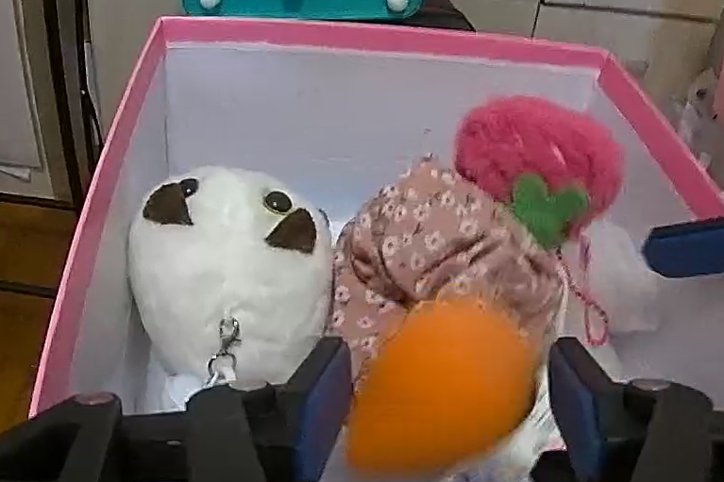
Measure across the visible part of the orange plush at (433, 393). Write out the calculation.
Actual span ≈ 3.3 cm
Opposite edges: (382, 348), (493, 445)
Span in pixels = √((493 - 382)² + (445 - 348)²) = 147 px
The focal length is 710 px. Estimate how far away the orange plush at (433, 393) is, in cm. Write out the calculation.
Distance = focal length × actual span / span in pixels = 710 × 3.3 / 147 = 15.9 cm
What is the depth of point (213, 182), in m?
0.228
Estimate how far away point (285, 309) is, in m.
0.226
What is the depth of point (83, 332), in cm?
16.0
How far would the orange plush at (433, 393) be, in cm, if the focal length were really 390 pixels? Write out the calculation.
Distance = focal length × actual span / span in pixels = 390 × 3.3 / 147 = 8.8 cm
